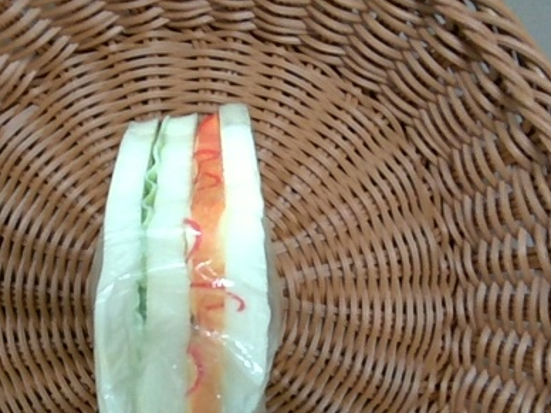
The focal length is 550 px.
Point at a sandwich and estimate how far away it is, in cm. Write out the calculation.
Pixel: (186, 337)
Endpoints: (94, 347), (273, 347)
Span in pixels = 273 - 94 = 179 px
Physical span ≈ 4.6 cm
Depth = focal length × physical span / span in pixels = 550 × 4.6 / 179 = 14.1 cm
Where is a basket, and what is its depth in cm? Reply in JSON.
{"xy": [442, 195], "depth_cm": 22.7}
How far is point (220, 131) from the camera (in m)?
0.169
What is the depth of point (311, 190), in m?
0.226
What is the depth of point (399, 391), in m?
0.231
